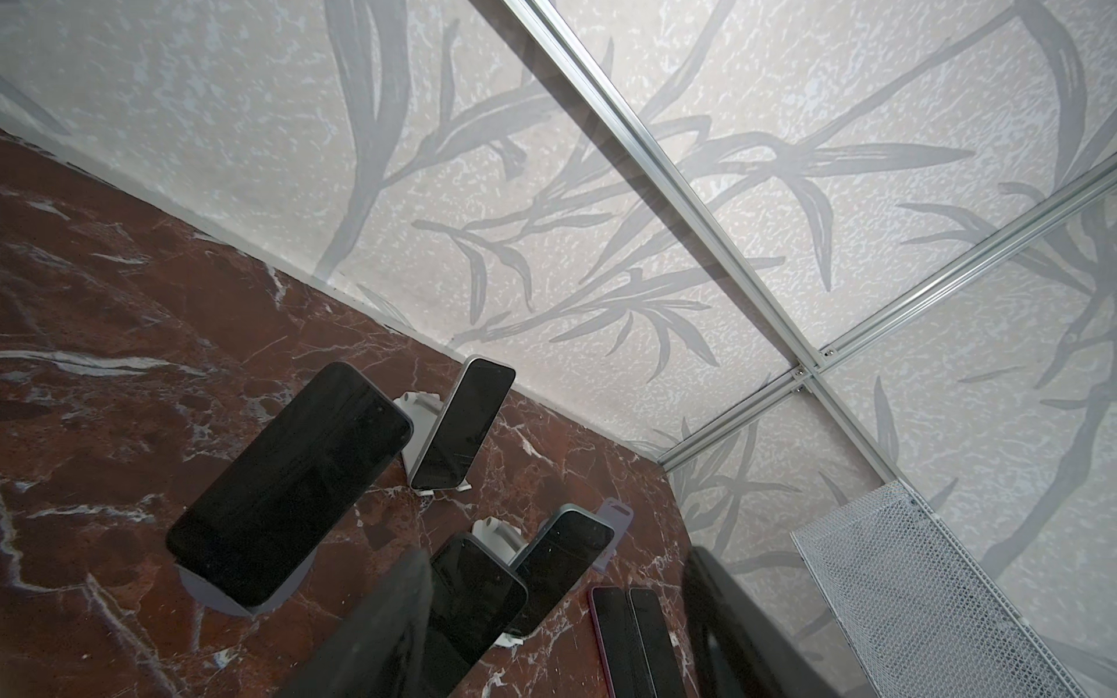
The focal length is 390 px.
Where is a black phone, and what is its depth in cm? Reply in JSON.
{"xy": [486, 379], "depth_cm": 41.0}
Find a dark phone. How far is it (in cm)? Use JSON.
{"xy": [479, 602], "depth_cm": 27.2}
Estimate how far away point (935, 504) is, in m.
0.615
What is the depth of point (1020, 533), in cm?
54.4
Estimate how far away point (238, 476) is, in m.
0.244
